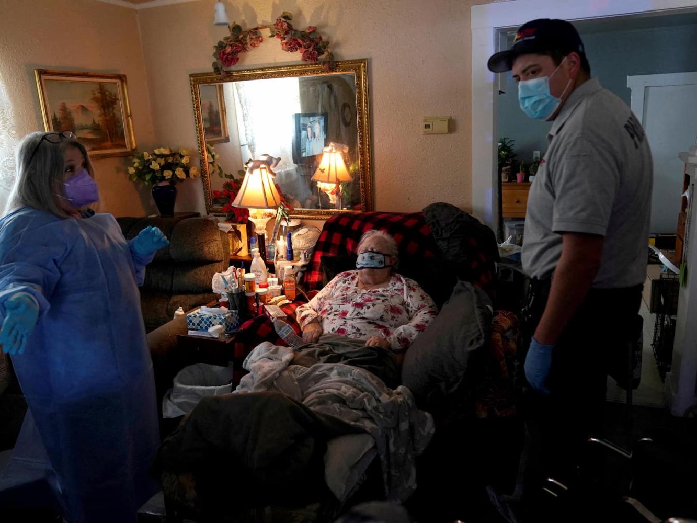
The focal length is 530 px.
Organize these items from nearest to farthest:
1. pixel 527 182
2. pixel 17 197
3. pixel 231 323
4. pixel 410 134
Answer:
1. pixel 17 197
2. pixel 231 323
3. pixel 410 134
4. pixel 527 182

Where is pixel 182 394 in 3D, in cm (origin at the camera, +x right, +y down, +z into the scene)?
(-79, 63, 255)

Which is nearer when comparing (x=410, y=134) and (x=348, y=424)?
(x=348, y=424)

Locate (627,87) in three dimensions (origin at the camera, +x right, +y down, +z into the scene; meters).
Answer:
(2.94, -1.83, 5.53)

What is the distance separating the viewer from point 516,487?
1.94 meters

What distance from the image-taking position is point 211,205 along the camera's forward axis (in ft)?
12.5

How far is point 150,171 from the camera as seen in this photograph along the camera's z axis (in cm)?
366

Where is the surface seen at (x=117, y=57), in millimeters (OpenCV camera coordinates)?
(-1558, -1378, 3653)

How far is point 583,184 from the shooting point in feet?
4.21

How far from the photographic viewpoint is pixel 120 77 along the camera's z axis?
3.63 meters

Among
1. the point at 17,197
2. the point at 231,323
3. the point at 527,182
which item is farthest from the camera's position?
the point at 527,182

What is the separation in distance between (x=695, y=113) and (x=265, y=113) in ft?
15.1

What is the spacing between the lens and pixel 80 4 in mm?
3409

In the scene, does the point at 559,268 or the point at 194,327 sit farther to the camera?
the point at 194,327

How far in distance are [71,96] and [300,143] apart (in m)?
1.45

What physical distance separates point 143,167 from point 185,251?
2.64 feet

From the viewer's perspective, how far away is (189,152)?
376 cm

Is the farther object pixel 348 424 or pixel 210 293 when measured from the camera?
pixel 210 293

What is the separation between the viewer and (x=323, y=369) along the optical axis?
6.75ft

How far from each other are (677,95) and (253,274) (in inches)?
197

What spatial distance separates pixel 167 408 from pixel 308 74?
6.76 feet

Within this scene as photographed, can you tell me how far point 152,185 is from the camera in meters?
3.74

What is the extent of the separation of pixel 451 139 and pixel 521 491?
192cm
